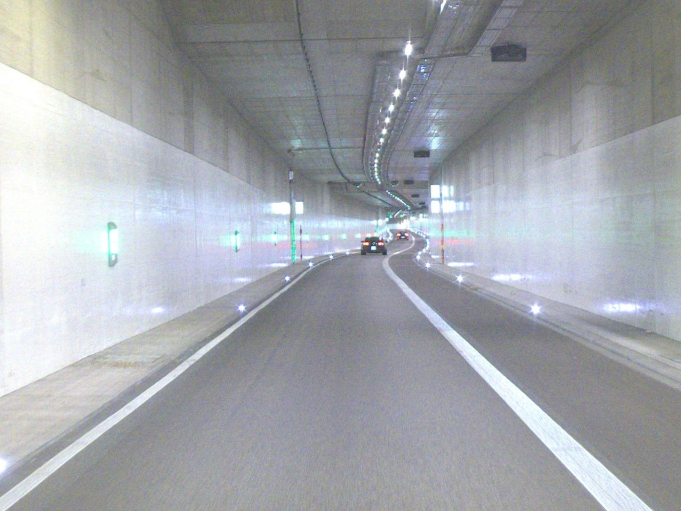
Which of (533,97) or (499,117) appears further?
(499,117)

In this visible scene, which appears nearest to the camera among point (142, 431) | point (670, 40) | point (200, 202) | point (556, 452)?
point (556, 452)

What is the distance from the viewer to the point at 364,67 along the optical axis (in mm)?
38297

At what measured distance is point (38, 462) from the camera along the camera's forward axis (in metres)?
12.3

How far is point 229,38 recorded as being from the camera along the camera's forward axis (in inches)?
1284

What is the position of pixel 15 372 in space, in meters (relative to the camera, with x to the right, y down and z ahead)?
(-2.89, 1.03, 16.34)

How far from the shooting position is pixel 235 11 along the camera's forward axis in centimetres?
3102

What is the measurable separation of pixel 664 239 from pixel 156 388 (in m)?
11.1

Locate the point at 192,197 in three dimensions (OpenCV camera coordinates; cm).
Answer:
(-265, -103, 3286)

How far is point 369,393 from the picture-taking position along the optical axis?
1772 centimetres

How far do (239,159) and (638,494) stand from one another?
3436 cm

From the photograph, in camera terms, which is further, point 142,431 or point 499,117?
point 499,117

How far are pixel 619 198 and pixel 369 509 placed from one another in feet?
72.0

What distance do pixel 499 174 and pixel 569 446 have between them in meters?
47.6

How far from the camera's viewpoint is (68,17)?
65.1ft

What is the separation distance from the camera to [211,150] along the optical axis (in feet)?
120

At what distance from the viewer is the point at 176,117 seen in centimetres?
3004

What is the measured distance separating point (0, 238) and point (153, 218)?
36.0 ft

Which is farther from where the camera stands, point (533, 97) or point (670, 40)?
point (533, 97)

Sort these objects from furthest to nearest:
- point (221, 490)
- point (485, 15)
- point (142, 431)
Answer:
point (485, 15)
point (142, 431)
point (221, 490)

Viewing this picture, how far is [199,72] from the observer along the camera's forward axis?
113 ft

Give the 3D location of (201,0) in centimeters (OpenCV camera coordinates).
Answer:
(-232, -422, 3053)

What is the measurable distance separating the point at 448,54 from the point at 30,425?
20817 mm
